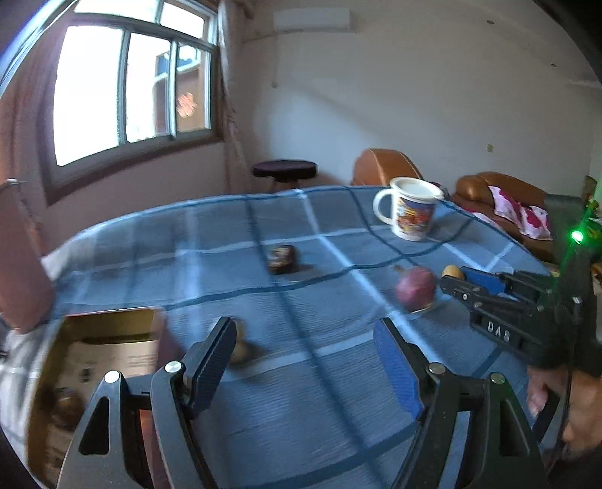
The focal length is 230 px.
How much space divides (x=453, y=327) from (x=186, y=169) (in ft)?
6.384

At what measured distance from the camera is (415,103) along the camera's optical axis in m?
1.801

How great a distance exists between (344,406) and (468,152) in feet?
9.454

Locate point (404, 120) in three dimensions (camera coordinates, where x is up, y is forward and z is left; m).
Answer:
(1.454, 1.941, -1.061)

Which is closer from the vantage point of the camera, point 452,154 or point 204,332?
point 204,332

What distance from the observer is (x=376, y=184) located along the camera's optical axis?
129.4cm

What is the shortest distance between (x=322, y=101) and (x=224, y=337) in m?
2.551

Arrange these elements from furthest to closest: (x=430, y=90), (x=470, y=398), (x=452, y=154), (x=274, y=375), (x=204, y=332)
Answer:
(x=452, y=154), (x=430, y=90), (x=204, y=332), (x=274, y=375), (x=470, y=398)

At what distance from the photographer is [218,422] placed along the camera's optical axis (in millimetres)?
135

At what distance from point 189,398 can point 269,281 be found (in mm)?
230

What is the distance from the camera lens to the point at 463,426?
11.7 centimetres

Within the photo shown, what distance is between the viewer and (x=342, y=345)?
207 millimetres

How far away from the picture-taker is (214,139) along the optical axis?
6.272ft

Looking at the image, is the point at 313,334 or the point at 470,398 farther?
the point at 313,334

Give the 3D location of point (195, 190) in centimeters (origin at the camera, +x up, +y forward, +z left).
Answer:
(59.2, 178.4, 92.5)

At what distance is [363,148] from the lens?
2.204 metres

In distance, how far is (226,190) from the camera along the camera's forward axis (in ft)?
7.594
